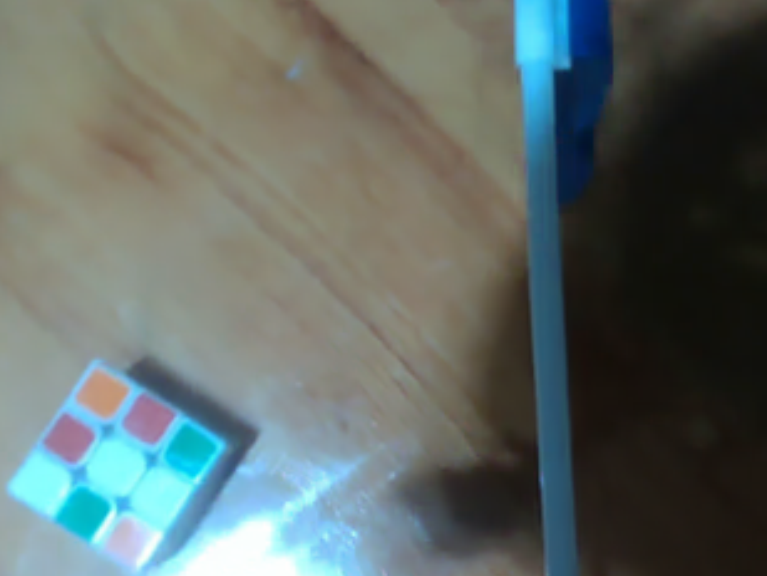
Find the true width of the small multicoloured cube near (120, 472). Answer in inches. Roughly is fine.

2 in wide.

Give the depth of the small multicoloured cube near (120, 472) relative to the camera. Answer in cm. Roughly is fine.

The small multicoloured cube near (120, 472) sits about 38 cm away.

